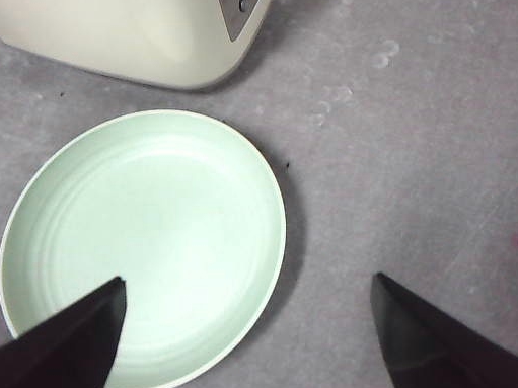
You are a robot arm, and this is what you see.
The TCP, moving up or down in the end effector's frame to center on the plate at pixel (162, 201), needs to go 7 cm down.
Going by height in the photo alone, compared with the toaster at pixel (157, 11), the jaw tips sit lower.
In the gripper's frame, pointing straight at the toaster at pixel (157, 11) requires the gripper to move up.
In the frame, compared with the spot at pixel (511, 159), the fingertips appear lower.
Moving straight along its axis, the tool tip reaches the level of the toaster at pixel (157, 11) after 21 cm.
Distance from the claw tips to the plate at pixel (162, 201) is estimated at 23 cm.
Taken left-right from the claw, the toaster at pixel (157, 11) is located 6 cm left.
